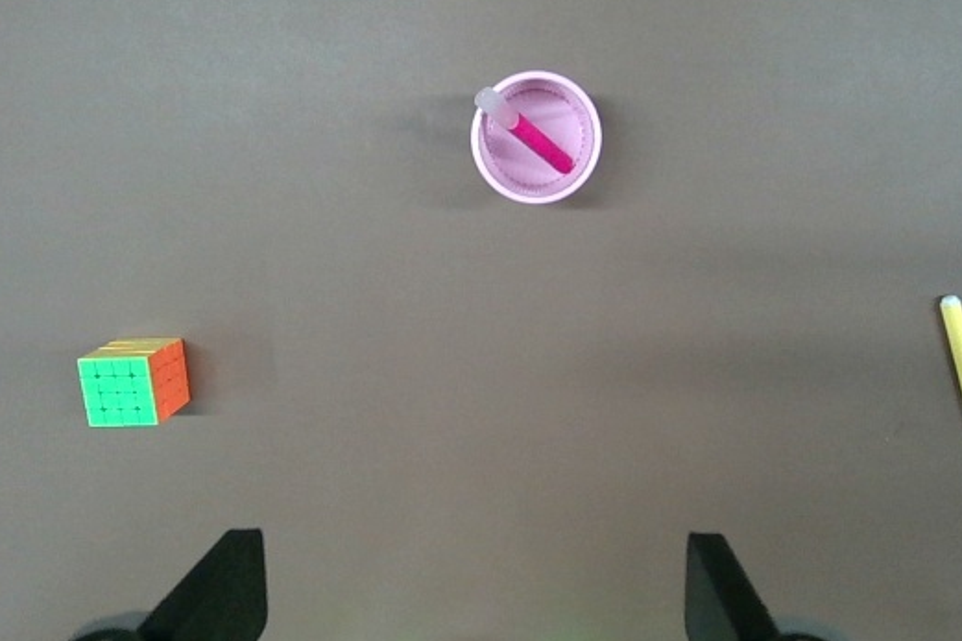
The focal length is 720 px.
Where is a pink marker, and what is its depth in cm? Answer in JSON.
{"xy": [488, 98], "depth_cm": 47.6}
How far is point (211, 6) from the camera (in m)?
0.568
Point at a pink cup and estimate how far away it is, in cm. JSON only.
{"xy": [549, 102], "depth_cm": 57.2}
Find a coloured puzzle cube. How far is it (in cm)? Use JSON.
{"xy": [132, 379], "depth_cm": 57.7}
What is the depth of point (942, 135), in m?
0.581
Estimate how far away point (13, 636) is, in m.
0.702
